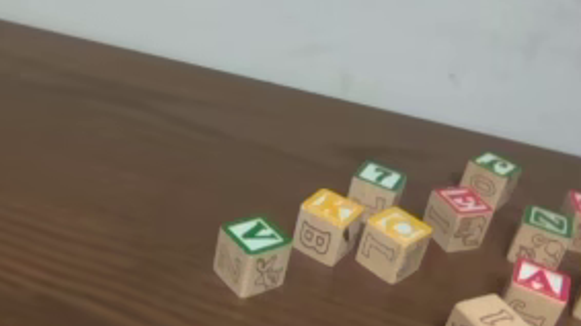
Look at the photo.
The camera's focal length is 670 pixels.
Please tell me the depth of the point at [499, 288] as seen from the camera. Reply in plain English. The distance from the camera to the point at [499, 288] is 16.4 inches.
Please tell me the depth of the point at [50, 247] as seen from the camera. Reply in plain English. The distance from the camera to the point at [50, 247] is 14.5 inches.
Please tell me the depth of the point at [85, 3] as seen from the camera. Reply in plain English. The distance from the camera to the point at [85, 3] is 24.9 inches.
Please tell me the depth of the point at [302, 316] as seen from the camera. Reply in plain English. The distance from the camera to the point at [302, 316] is 14.1 inches.
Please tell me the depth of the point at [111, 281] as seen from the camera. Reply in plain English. The distance from the camera to the point at [111, 281] is 13.9 inches.
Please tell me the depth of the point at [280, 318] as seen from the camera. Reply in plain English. The distance from the camera to the point at [280, 318] is 14.0 inches.
